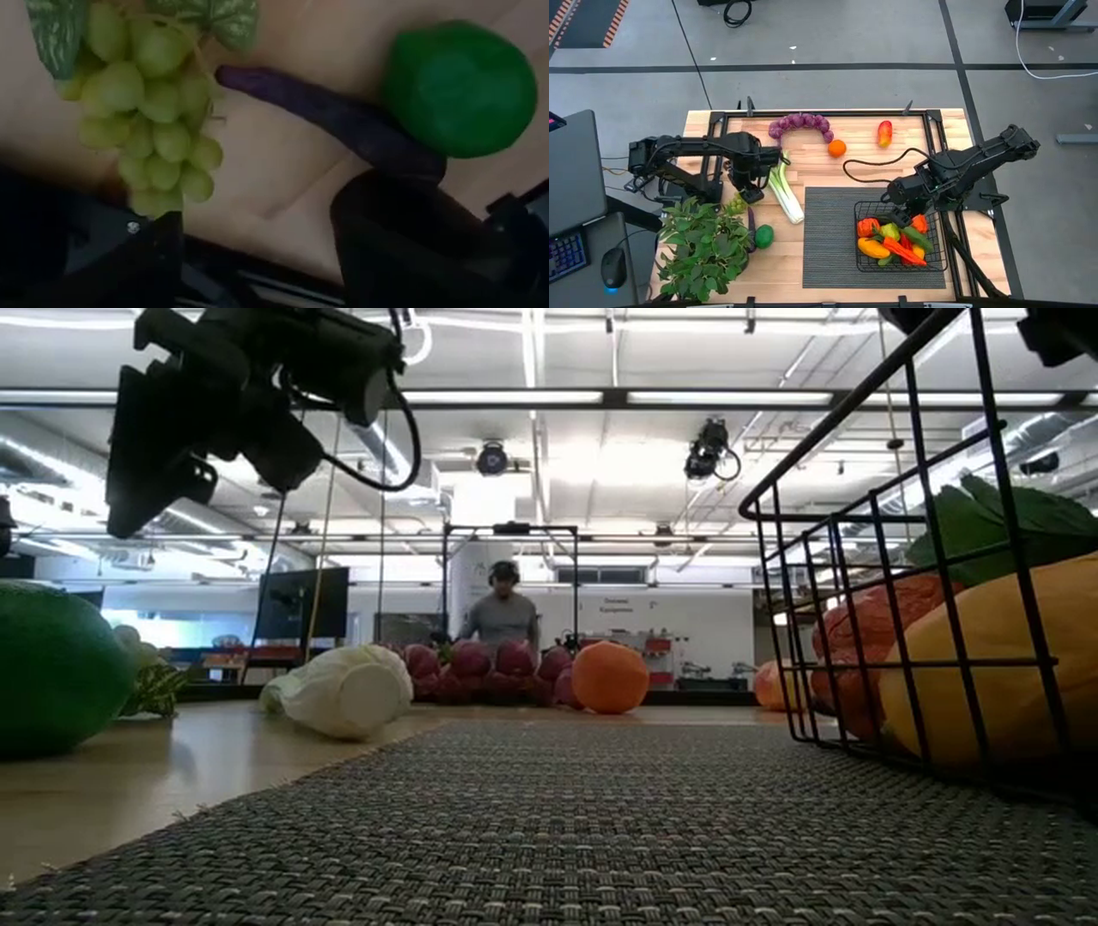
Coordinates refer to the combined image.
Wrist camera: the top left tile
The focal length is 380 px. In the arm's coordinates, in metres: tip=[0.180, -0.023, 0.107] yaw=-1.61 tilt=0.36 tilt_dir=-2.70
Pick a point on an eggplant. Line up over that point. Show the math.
Eggplant: pixel (323, 111)
Where the gripper would land: (210, 62)
Gap right in the image ≈ 0.066 m
Gap up in the image ≈ -0.032 m
Image right, in the arm's axes = (cos(yaw), sin(yaw)) = (cos(-1.61), sin(-1.61)) = (-0.039, -0.999)
Image up, in the arm's axes = (-sin(yaw), cos(yaw)) = (0.999, -0.039)
Move = gap right × image right + gap up × image up = 0.066 × (-0.039, -0.999) + (-0.032) × (0.999, -0.039) = (-0.035, -0.065) m
New position = tip + move = (0.180, -0.023) + (-0.035, -0.065) = (0.145, -0.088) m
Length of the move = √((-0.035)² + (-0.065)²) = 0.074 m
Already lined up (within 0.02 m)? 0.074 ≥ 0.02, so no
